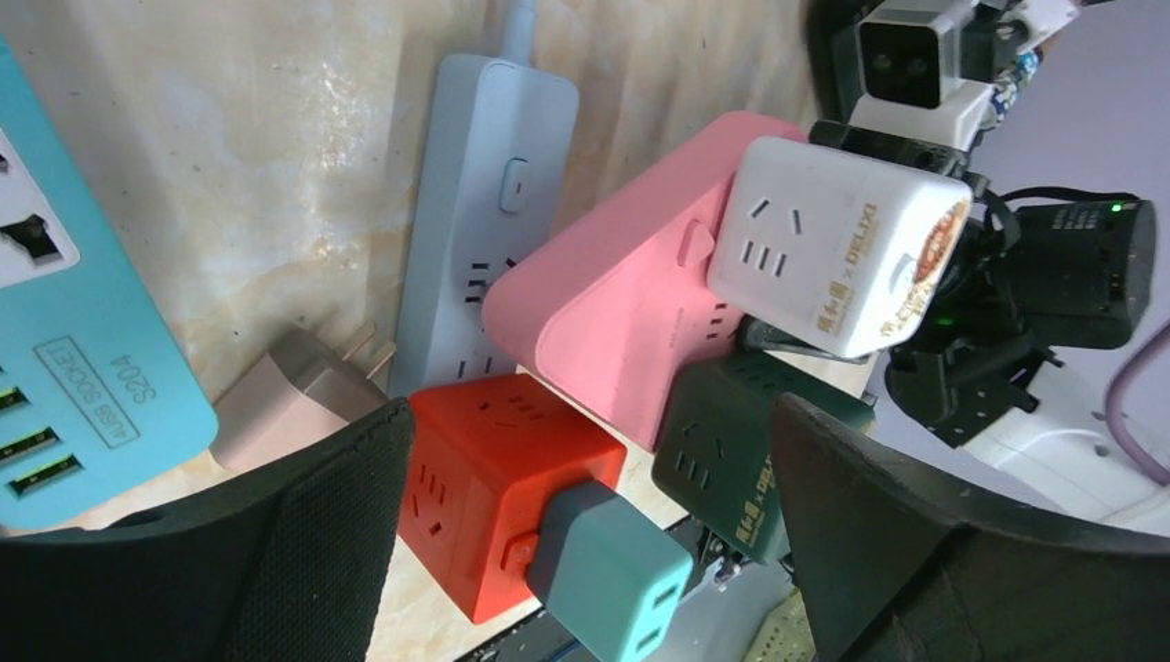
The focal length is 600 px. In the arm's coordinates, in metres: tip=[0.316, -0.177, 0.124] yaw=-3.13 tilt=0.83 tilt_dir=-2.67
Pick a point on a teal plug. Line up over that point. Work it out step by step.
Teal plug: at (611, 568)
Going straight down, the gripper lands at: (383, 275)
Gap right in the image ≈ 0.003 m
Gap up in the image ≈ -0.060 m
Image right, in the arm's axes = (cos(yaw), sin(yaw)) = (cos(-3.13), sin(-3.13)) = (-1.000, -0.012)
Image up, in the arm's axes = (-sin(yaw), cos(yaw)) = (0.012, -1.000)
Move = gap right × image right + gap up × image up = 0.003 × (-1.000, -0.012) + (-0.060) × (0.012, -1.000) = (-0.004, 0.060) m
New position = tip + move = (0.316, -0.177) + (-0.004, 0.060) = (0.312, -0.117) m
Distance to move = √((-0.004)² + 0.060²) = 0.060 m
Lined up before the move (within 0.02 m)? 0.060 ≥ 0.02, so no
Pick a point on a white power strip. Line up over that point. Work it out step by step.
White power strip: at (505, 104)
Going straight down, the gripper lands at: (383, 275)
Gap right in the image ≈ 0.037 m
Gap up in the image ≈ 0.059 m
Image right, in the arm's axes = (cos(yaw), sin(yaw)) = (cos(-3.13), sin(-3.13)) = (-1.000, -0.012)
Image up, in the arm's axes = (-sin(yaw), cos(yaw)) = (0.012, -1.000)
Move = gap right × image right + gap up × image up = 0.037 × (-1.000, -0.012) + 0.059 × (0.012, -1.000) = (-0.036, -0.059) m
New position = tip + move = (0.316, -0.177) + (-0.036, -0.059) = (0.280, -0.236) m
Distance to move = √((-0.036)² + (-0.059)²) = 0.069 m
Lined up before the move (within 0.02 m)? 0.069 ≥ 0.02, so no
